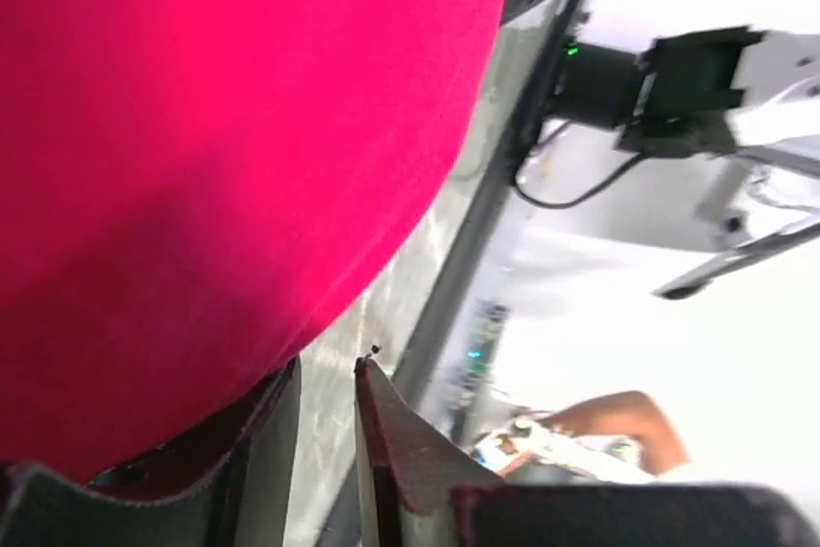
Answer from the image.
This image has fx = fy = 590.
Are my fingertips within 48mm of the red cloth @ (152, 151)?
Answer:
No.
